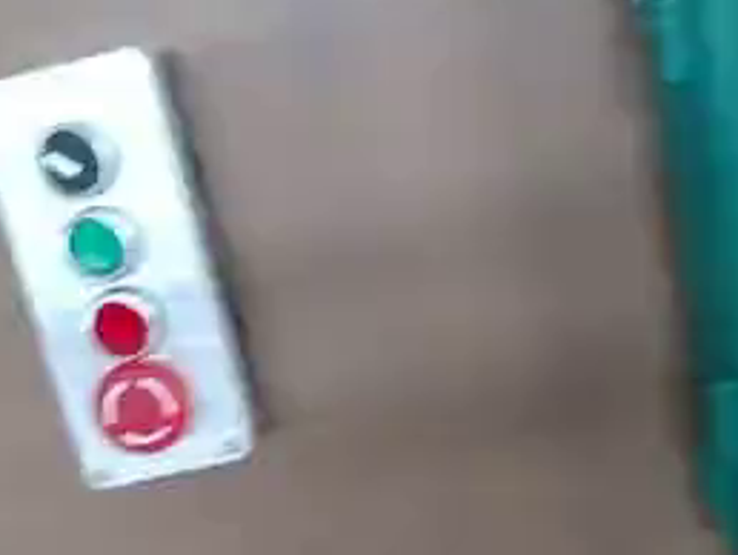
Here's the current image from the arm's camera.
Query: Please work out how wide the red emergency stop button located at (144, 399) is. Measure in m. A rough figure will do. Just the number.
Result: 0.04
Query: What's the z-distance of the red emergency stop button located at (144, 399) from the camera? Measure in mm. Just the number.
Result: 442
